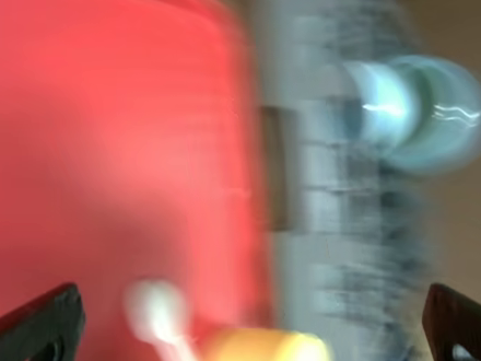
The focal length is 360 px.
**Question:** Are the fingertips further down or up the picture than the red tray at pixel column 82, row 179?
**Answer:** down

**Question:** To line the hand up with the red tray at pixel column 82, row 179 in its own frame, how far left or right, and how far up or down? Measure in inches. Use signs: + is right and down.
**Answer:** (-4.3, 1.1)

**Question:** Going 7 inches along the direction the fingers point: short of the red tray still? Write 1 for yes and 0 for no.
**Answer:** 0

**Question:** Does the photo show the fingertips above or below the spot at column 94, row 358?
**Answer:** above

